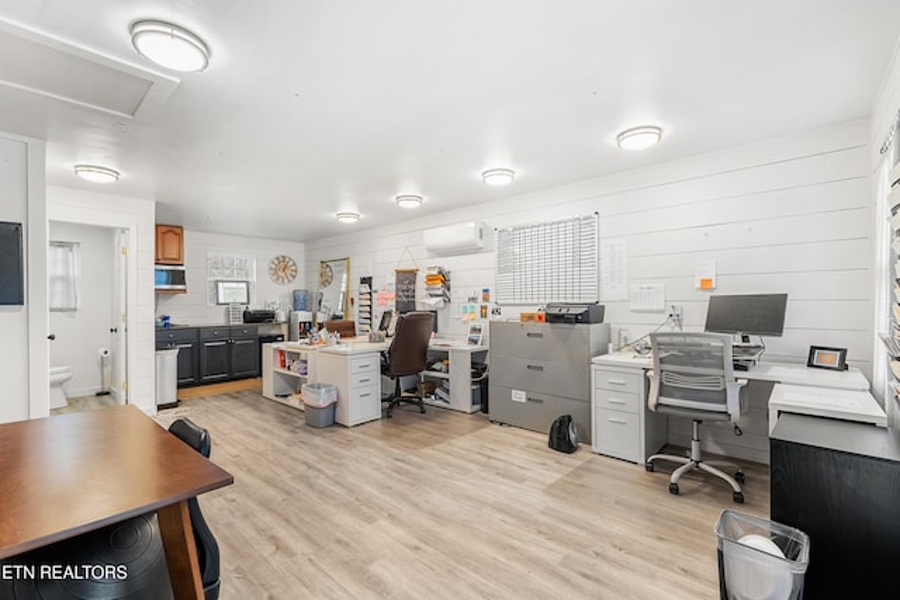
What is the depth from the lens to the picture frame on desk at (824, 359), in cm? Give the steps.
Edge pixels: (808, 356), (846, 360)
True size parallel to the image plane ~ 25.9 cm
Size in pixels = sqrt((846 - 808)**2 + (360 - 356)**2) = 38 px
Focal length ~ 420 px
Depth = focal length * true size / size in pixels = 420 * 25.9 / 38 = 286.3 cm
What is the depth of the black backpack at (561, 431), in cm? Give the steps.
Edge pixels: (564, 414), (564, 453)
True size parallel to the image plane ~ 32.7 cm
Size in pixels = 453 - 414 = 39 px
Depth = focal length * true size / size in pixels = 420 * 32.7 / 39 = 352.2 cm
